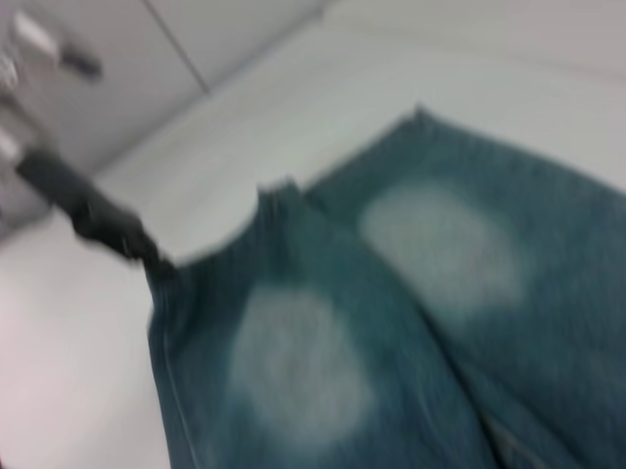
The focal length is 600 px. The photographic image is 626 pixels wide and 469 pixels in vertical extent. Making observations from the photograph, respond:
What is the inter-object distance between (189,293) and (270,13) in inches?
19.69

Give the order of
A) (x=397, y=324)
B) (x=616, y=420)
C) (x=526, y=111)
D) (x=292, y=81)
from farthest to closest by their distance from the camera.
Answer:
1. (x=292, y=81)
2. (x=526, y=111)
3. (x=397, y=324)
4. (x=616, y=420)

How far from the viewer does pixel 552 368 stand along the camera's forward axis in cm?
33.9

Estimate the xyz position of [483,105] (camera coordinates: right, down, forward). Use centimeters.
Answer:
(15.5, -11.8, 54.9)

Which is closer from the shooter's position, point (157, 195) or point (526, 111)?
point (526, 111)

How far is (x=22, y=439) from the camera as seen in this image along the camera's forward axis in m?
0.52

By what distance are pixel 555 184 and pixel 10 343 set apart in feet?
1.80

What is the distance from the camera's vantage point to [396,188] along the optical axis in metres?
0.52

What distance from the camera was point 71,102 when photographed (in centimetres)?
79.5

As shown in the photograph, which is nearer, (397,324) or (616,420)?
(616,420)

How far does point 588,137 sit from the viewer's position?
45.7 centimetres

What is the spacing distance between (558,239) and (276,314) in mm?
215

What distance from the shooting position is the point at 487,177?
476 mm

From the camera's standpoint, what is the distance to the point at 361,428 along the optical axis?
0.37 meters

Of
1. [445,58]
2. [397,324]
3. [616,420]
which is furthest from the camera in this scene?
[445,58]

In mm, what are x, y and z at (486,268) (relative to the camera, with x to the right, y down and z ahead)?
(119, 23, 412)

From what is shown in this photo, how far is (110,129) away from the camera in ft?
2.75

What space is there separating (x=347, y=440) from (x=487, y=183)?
0.23 m

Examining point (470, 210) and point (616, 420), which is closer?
point (616, 420)

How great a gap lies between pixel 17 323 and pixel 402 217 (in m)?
0.44

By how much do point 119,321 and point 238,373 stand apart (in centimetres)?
17.8

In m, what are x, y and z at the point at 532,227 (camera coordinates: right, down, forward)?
(0.153, -0.005, 0.419)

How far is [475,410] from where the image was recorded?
0.34 metres
